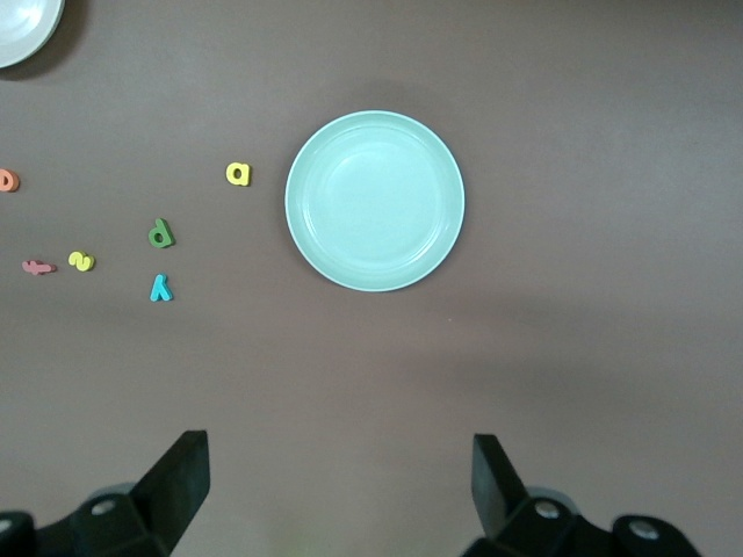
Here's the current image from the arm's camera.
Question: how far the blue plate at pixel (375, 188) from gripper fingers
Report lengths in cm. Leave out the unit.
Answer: 38.3

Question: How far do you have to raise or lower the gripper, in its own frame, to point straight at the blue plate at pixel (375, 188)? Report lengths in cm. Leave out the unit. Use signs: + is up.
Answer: 12.3

